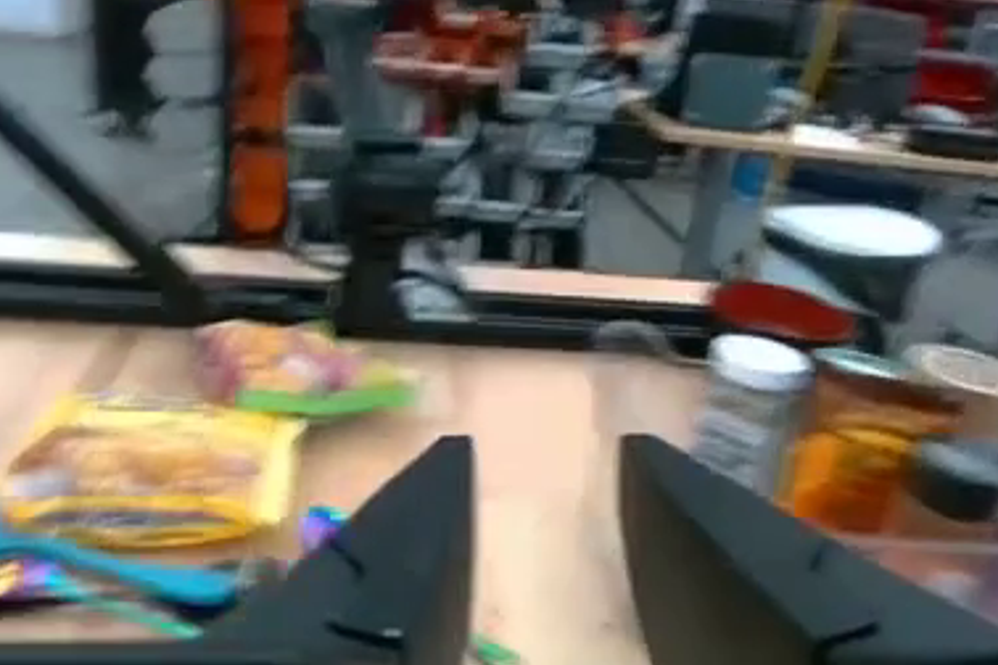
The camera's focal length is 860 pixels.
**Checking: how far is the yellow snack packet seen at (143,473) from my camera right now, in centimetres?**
Roughly 42.6 centimetres from the viewpoint.

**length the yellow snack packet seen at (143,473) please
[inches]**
It's about 5.5 inches long.

